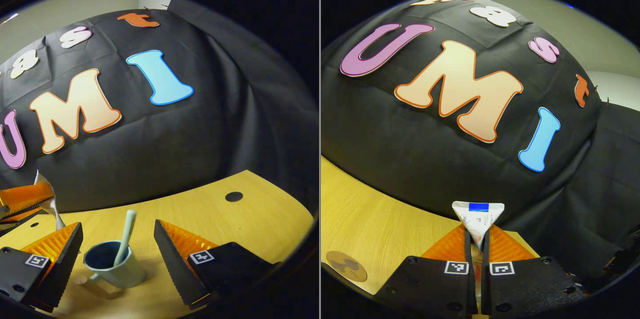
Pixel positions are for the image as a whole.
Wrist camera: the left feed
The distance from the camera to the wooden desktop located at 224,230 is 233 mm.
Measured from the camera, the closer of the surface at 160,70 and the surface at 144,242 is the surface at 144,242.
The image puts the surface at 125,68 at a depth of 468 mm.
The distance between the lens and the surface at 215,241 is 211 mm.
